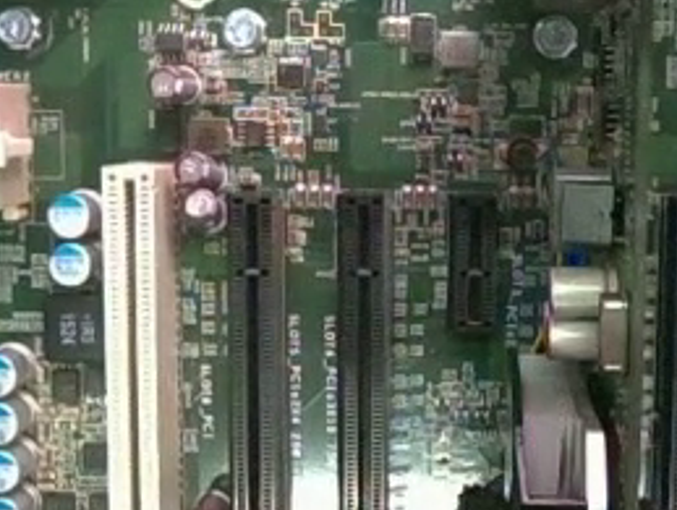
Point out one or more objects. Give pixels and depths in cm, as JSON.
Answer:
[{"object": "motherboard", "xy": [411, 95], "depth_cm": 19.4}]

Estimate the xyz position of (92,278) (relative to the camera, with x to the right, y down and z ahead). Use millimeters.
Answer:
(-45, 4, 204)

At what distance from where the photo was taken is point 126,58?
20.0 centimetres

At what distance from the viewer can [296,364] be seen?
203mm

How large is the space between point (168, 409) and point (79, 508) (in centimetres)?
2.8

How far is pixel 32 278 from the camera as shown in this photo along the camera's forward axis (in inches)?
8.13

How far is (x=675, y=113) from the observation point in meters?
0.188

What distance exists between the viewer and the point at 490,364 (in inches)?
7.81

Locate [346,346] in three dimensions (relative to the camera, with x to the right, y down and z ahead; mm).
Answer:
(2, 17, 201)

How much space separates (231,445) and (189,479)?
1.0 cm

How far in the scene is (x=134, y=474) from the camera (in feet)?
0.654

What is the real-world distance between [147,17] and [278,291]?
5.7 centimetres

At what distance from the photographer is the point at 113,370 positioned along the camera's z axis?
19.8cm

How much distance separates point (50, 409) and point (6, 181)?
4.5 cm

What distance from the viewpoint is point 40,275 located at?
206mm
